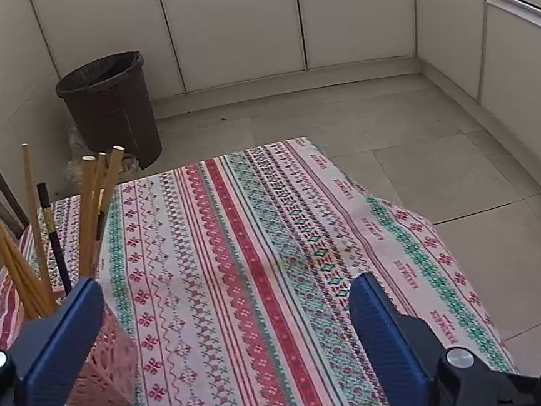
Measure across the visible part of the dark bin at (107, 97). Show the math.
Real span ~ 21.3 cm
Edges: (75, 122), (151, 106)
Apparent span = sqrt((151 - 75)**2 + (122 - 106)**2) = 78 px
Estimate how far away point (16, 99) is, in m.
0.897
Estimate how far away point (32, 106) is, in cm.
97.7
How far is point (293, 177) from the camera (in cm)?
49.9
